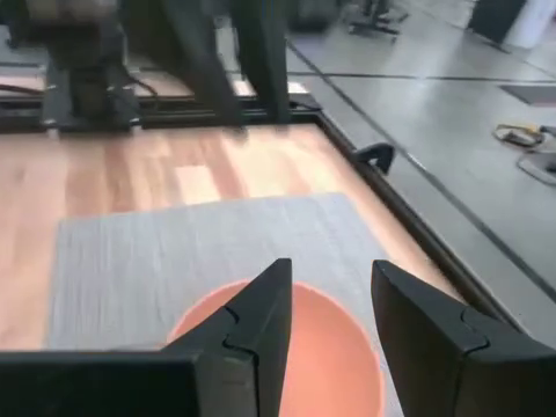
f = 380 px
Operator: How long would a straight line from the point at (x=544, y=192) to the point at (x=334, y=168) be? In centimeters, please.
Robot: 232.5 cm
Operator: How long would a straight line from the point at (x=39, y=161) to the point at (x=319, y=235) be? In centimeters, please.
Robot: 35.8 cm
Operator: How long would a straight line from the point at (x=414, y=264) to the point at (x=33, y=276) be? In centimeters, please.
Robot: 38.5 cm
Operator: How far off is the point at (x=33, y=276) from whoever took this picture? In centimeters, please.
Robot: 34.4 cm
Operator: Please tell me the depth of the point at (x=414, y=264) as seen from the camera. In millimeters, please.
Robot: 426 mm
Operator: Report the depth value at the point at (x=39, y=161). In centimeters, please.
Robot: 47.8 cm
